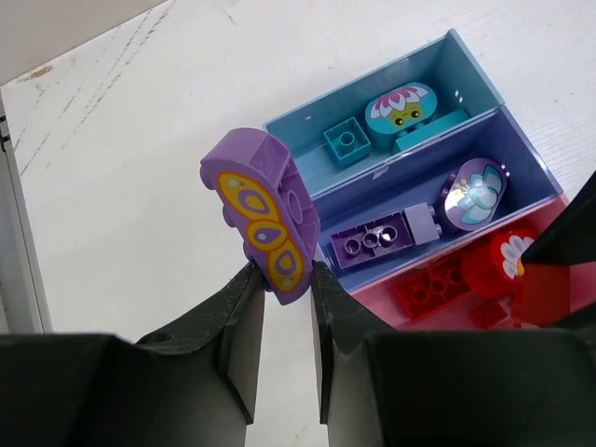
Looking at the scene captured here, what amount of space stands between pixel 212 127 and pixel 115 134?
0.114 meters

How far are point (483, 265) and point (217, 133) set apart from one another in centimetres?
27.7

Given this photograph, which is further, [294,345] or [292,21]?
[292,21]

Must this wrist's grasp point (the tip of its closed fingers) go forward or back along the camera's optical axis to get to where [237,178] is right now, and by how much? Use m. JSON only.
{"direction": "back", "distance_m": 0.037}

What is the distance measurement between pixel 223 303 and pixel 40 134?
0.440m

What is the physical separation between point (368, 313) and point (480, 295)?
250mm

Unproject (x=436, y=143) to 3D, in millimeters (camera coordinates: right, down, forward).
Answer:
(101, -63, 270)

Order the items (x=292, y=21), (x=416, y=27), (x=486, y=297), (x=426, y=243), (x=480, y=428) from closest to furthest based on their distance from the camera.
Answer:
(x=480, y=428) < (x=486, y=297) < (x=426, y=243) < (x=416, y=27) < (x=292, y=21)

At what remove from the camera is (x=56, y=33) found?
406mm

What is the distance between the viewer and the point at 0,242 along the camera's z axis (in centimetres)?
39.4

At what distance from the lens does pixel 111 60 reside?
41.9 centimetres

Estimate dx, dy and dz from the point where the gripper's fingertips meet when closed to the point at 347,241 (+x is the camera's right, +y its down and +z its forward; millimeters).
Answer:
(45, -5, 157)

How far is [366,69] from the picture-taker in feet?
1.199

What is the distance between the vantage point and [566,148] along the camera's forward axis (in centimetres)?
31.8

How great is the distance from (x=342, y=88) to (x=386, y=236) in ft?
0.412

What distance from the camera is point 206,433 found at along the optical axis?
7.0 centimetres

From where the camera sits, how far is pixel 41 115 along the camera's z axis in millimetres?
419

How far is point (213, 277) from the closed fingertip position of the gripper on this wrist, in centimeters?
21.3

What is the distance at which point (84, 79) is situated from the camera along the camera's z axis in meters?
0.420

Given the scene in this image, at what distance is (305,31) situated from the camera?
1.264 ft

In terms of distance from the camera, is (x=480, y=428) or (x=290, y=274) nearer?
(x=480, y=428)

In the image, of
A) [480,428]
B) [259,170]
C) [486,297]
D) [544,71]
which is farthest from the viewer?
[544,71]

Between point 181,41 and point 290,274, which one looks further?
point 181,41

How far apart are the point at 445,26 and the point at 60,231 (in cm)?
45.0

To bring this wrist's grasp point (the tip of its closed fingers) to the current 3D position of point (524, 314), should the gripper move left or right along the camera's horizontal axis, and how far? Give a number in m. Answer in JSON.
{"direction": "right", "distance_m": 0.112}

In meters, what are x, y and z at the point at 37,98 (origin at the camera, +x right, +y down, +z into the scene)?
(-0.310, -0.154, 0.425)

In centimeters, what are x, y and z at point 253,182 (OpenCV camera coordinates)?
(-1.5, -1.4, 11.3)
